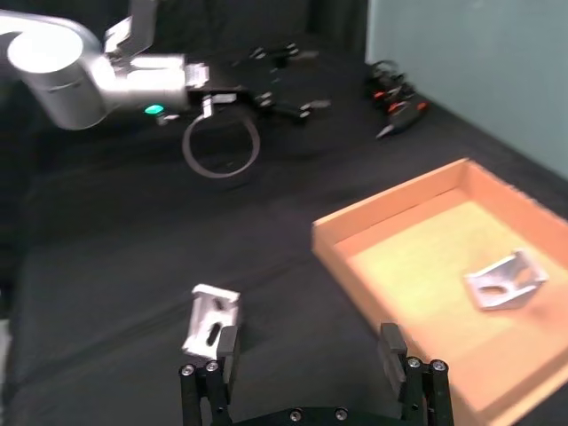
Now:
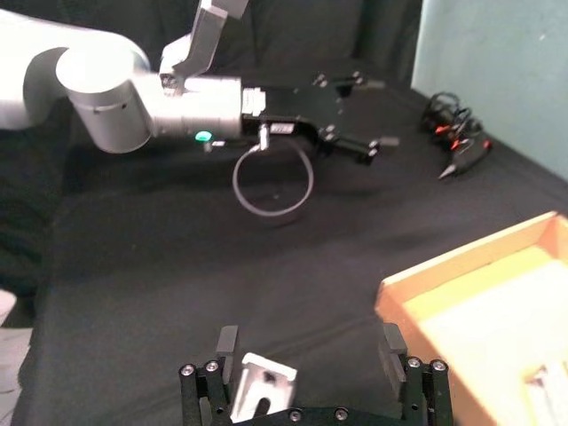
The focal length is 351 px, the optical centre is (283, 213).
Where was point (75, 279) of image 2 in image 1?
[50, 245]
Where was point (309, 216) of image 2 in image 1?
[259, 178]
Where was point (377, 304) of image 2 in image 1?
[312, 246]
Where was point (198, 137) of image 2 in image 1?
[148, 110]
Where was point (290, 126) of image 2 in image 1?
[232, 96]
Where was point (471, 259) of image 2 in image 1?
[394, 202]
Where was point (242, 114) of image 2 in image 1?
[186, 87]
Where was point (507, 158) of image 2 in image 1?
[440, 117]
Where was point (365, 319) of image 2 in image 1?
[304, 258]
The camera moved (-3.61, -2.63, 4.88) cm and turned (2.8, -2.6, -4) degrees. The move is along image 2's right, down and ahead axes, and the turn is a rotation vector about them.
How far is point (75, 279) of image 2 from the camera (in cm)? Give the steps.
Match in image 1: (50, 245)
Lens distortion: small
With the camera's turn undone = (50, 245) rotated by (-2.8, 2.6, 4) degrees = (69, 246)
Shift in y = 246 − 279 = -33 px
Pixels from centre = 246 − 213 = 33 px
Depth = (focal length × move down − pixels from centre × move ahead) / shift = (351 × (-2.63) − 33 × 4.88) / (-33) = (-923.13 − 161.04) / (-33) = -1084.17 / (-33) = 32.9 cm
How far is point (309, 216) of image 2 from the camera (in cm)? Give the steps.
Match in image 1: (259, 178)
Lens distortion: small
With the camera's turn undone = (259, 178) rotated by (-2.8, 2.6, 4) degrees = (277, 194)
Shift in x = 277 − 309 = -32 px
Pixels from centre = 277 − 283 = -6 px
Depth = (focal length × move right − pixels from centre × move ahead) / shift = (351 × (-3.61) − (-6) × 4.88) / (-32) = (-1267.11 − (-29.28)) / (-32) = -1237.83 / (-32) = 38.7 cm
